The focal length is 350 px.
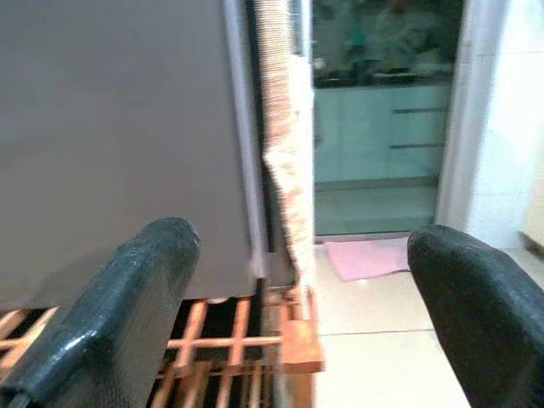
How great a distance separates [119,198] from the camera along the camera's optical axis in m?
0.287

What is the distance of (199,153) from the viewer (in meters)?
0.271

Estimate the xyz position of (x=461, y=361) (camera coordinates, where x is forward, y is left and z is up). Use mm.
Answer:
(73, -40, -34)

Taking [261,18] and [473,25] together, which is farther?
[473,25]

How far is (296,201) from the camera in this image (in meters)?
0.282

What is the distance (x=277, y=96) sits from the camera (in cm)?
25.6

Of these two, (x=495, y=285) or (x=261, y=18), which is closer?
(x=495, y=285)

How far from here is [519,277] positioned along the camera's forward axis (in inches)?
2.63

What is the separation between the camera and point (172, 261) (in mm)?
79

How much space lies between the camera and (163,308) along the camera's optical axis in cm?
7.5

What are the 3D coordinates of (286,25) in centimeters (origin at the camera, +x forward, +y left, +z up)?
(24.5, -0.8, 12.7)

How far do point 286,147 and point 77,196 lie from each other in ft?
0.592

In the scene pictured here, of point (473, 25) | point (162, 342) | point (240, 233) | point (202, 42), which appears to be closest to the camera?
point (162, 342)

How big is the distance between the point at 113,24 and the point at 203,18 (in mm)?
62

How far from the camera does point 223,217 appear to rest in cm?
29.8

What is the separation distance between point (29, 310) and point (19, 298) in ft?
0.052

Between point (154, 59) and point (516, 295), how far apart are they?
9.84 inches

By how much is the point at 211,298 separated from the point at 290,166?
15.7 centimetres

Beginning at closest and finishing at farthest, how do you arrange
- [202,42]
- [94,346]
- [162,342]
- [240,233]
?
1. [94,346]
2. [162,342]
3. [202,42]
4. [240,233]

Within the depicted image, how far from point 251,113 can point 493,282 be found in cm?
22.3

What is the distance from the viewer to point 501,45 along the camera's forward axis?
118.0cm

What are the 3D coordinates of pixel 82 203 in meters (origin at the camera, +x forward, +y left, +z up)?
(0.291, 0.164, 0.001)

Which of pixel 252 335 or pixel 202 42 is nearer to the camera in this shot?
pixel 202 42
